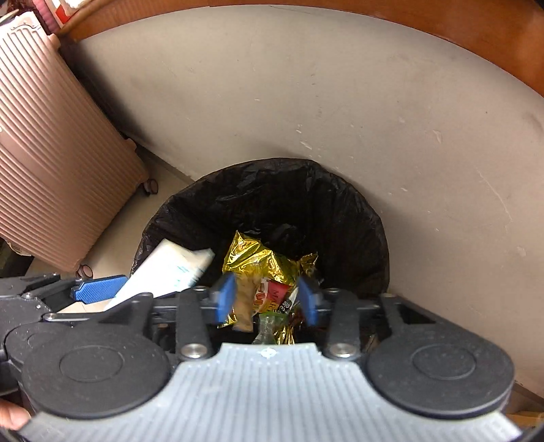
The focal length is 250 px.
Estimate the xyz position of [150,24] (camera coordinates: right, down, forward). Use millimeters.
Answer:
(-150, -242, 223)

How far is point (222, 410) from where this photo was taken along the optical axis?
0.038 metres

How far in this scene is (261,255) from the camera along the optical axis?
37.3 centimetres

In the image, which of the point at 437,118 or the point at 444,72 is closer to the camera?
the point at 444,72

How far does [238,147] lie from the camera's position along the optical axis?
14.90 inches

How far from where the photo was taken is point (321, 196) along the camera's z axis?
0.960 ft

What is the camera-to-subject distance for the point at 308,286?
0.376 feet

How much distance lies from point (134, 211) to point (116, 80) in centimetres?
47.2

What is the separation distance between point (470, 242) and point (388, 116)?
15.2cm

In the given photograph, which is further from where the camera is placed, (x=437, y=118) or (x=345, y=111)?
(x=345, y=111)

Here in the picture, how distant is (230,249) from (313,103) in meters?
0.245

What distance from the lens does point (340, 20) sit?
0.120m

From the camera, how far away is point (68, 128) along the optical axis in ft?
1.565

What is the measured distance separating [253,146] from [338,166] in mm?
137

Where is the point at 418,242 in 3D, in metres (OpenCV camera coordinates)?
(0.172, 0.029, 0.259)

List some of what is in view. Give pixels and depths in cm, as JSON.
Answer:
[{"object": "black liner", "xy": [272, 177], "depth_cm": 30.4}, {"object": "crumpled gold wrapper", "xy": [255, 261], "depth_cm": 37.1}]

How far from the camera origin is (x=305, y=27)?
0.140m
